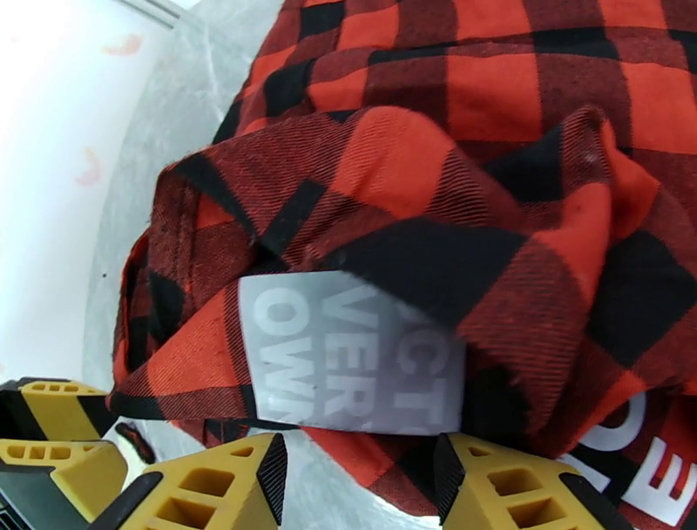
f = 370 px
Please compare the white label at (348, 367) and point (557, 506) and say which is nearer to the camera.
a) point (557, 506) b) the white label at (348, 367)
a
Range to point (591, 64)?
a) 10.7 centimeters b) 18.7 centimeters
a
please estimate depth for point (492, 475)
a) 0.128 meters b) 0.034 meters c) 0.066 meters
c
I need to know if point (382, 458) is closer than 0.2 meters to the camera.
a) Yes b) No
a
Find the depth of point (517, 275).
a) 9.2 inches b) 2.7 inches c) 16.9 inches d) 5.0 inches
b
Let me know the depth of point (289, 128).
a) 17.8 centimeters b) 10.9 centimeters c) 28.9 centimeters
b
